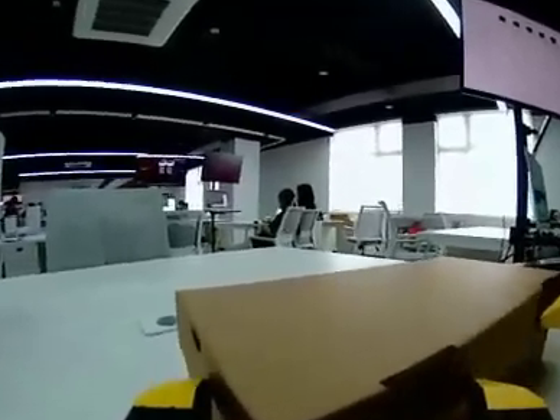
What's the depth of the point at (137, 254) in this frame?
Approximately 937 mm
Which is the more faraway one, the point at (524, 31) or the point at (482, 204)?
The point at (482, 204)
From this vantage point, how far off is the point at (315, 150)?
Approximately 6095 mm
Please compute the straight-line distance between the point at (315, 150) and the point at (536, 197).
Approximately 5567 mm
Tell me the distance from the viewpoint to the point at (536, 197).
Approximately 646 mm
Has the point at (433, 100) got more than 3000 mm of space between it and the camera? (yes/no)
Yes
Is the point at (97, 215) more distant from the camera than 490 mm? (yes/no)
Yes
